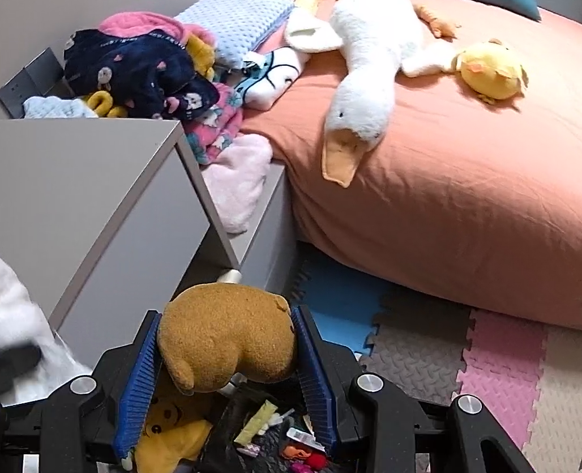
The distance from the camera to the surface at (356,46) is 762 mm.
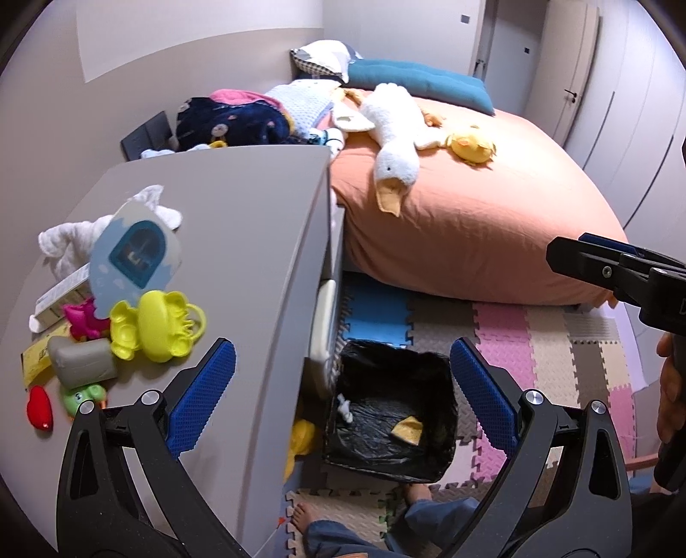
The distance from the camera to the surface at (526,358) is 893 mm.
